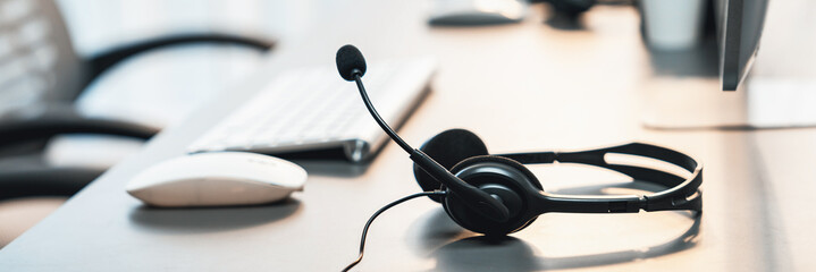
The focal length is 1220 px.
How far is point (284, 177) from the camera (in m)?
0.80
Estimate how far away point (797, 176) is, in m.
0.80
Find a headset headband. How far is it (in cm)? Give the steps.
Position in the image: (625, 204)
Edge pixels: (501, 154), (700, 181)
Size in the image = sqrt((700 - 501)**2 + (181 - 154)**2) = 201 px
Physical size ~ 11.9 cm
Depth = focal length * physical size / size in the image = 1220 * 11.9 / 201 = 72.2 cm
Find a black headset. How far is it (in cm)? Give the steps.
Position in the image: (520, 188)
Edge pixels: (339, 73), (700, 209)
Size in the image = sqrt((700 - 339)**2 + (209 - 73)**2) = 386 px
Physical size ~ 22.5 cm
Depth = focal length * physical size / size in the image = 1220 * 22.5 / 386 = 71.1 cm
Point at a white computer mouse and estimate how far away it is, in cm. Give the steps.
Position in the image: (217, 179)
Edge pixels: (126, 188), (305, 175)
Size in the image = sqrt((305 - 126)**2 + (188 - 175)**2) = 179 px
Physical size ~ 11.7 cm
Depth = focal length * physical size / size in the image = 1220 * 11.7 / 179 = 79.7 cm
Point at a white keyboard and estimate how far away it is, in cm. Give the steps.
Position in the image: (322, 111)
Edge pixels: (188, 147), (427, 86)
Size in the image = sqrt((427 - 188)**2 + (147 - 86)**2) = 247 px
Physical size ~ 20.1 cm
Depth = focal length * physical size / size in the image = 1220 * 20.1 / 247 = 99.3 cm
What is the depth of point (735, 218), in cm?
73.4
